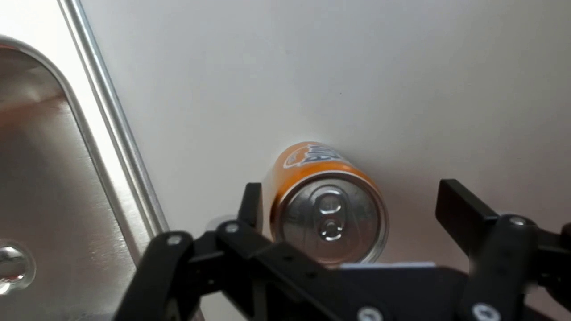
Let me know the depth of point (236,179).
9.9 in
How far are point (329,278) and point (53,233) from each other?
10.5 in
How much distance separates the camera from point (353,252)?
6.5 in
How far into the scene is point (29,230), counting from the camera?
10.2 in
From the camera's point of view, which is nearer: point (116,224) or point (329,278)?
point (329,278)
